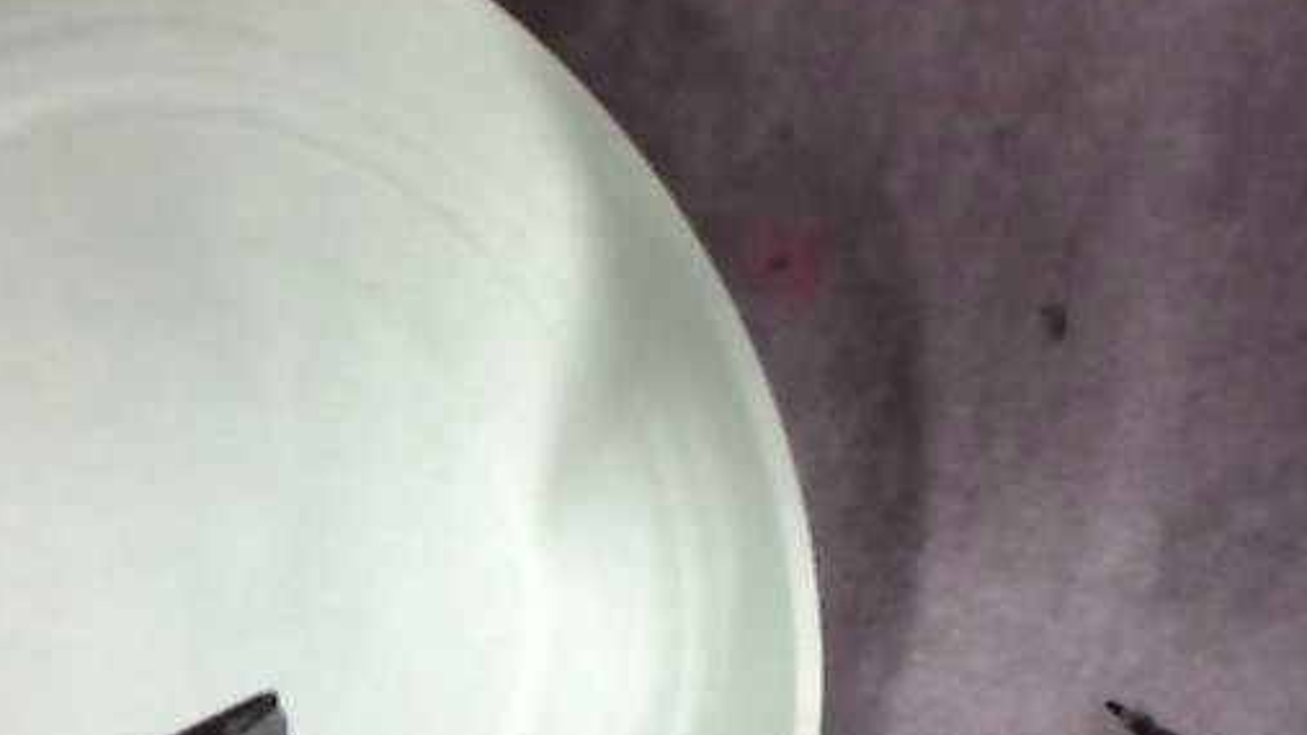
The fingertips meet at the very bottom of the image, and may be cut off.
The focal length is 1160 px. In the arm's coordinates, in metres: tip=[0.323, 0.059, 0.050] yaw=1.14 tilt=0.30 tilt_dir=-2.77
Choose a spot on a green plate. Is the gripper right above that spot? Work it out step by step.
Green plate: pixel (253, 403)
Going straight down, the gripper lands at: (760, 645)
Gap right in the picture ≈ -0.079 m
Gap up in the picture ≈ 0.032 m
Picture right, in the arm's axes = (cos(yaw), sin(yaw)) = (cos(1.14), sin(1.14)) = (0.418, 0.909)
Picture up, in the arm's axes = (-sin(yaw), cos(yaw)) = (-0.909, 0.418)
Move = gap right * picture right + gap up * picture up = -0.079 * (0.418, 0.909) + 0.032 * (-0.909, 0.418) = (-0.062, -0.058) m
Target = tip + move = (0.323, 0.059) + (-0.062, -0.058) = (0.261, 0.001) m
Length of the move = sqrt((-0.062)^2 + (-0.058)^2) = 0.085 m
Lined up (within 0.02 m)? 0.085 >= 0.02, so no
